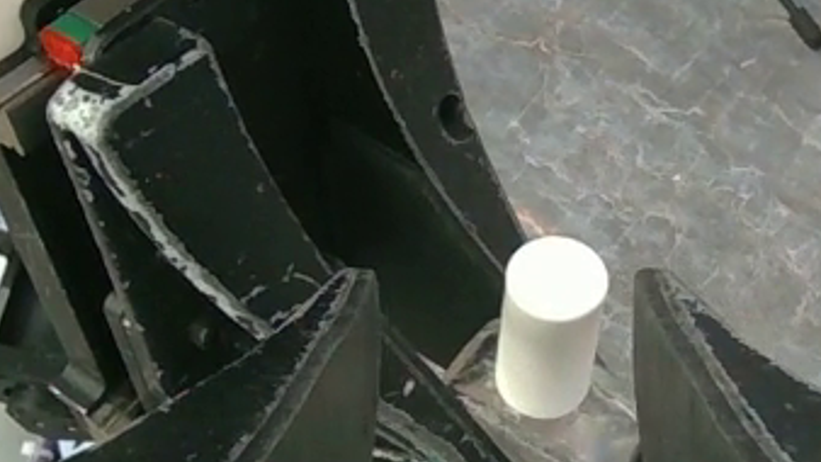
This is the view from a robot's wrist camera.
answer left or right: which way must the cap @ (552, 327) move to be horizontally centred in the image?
Left
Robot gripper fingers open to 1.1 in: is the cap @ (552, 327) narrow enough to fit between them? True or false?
True
